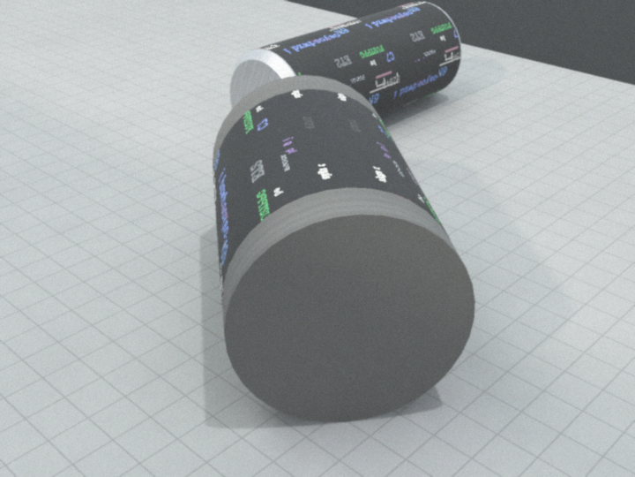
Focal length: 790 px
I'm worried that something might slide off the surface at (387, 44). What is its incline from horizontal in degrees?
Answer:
46 deg.
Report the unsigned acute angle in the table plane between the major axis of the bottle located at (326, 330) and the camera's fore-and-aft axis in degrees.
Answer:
8 deg.
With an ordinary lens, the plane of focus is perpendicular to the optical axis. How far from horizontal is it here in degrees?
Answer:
60 deg.
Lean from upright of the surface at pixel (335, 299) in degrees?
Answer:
0 deg.
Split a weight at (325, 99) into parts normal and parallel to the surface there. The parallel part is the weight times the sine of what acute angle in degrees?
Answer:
7 deg.
